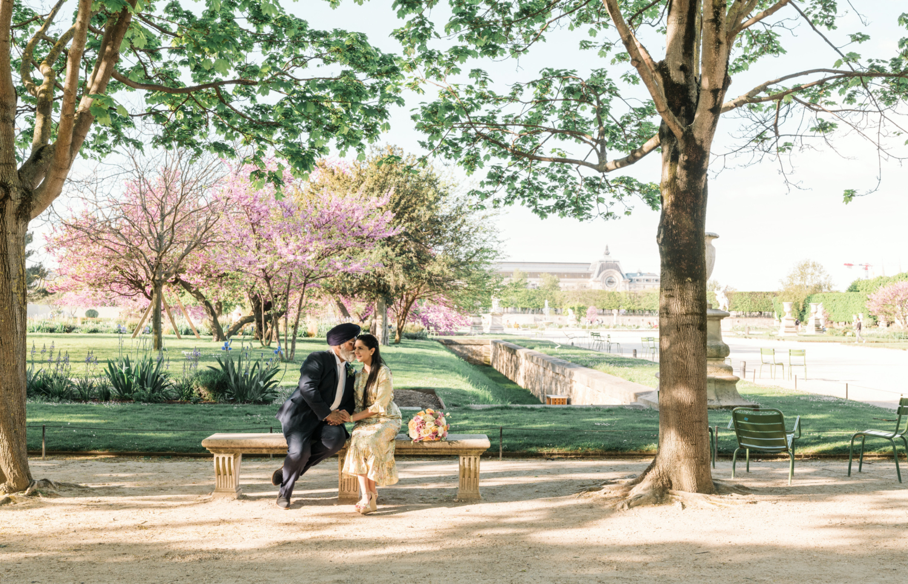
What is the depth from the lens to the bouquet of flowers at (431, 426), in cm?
531.6
